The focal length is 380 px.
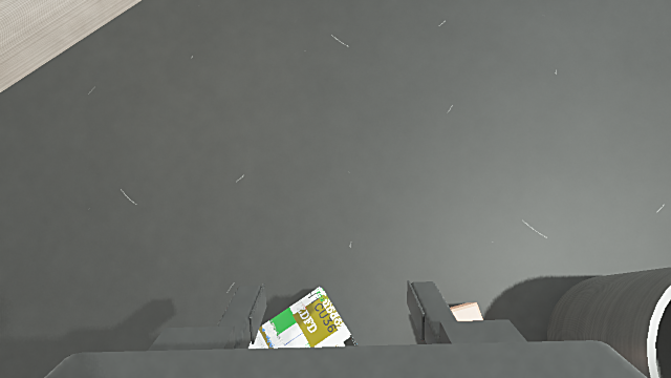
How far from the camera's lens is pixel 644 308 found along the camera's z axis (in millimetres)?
161

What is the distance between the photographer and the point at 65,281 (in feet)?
0.858

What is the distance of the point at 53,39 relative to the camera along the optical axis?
44.7cm

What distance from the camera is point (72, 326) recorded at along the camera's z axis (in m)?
0.252

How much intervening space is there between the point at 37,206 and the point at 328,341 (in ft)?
0.786

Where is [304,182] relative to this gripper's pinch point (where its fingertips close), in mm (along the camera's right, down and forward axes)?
(-23, -46, 124)

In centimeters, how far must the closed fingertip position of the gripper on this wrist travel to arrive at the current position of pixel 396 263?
11.1

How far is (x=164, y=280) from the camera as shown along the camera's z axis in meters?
0.257

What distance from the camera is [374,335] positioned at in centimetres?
23.8

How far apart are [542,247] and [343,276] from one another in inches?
5.23

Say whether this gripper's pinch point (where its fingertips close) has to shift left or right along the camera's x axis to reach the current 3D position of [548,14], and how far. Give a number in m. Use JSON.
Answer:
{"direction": "right", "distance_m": 0.171}

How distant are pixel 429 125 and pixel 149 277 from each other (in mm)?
227

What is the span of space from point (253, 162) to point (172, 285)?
0.102 meters

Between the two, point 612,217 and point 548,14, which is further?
point 548,14

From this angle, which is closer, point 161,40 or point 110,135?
point 110,135

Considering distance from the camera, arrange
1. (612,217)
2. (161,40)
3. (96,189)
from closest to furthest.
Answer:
(612,217) → (96,189) → (161,40)

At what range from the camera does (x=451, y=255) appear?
0.249 metres

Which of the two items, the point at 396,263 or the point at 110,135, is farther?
the point at 110,135

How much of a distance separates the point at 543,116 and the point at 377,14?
15.3 cm

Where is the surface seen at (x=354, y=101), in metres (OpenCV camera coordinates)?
(0.015, -0.067, 0.289)

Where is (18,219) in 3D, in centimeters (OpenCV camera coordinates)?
(-23.5, 2.3, 27.8)

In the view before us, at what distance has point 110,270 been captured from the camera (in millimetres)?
262

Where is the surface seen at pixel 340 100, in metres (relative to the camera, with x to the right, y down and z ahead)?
(0.004, -0.068, 0.290)

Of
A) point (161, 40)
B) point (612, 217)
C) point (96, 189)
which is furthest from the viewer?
point (161, 40)

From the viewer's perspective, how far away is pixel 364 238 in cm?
25.7

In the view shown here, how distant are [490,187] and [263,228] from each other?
16.1cm
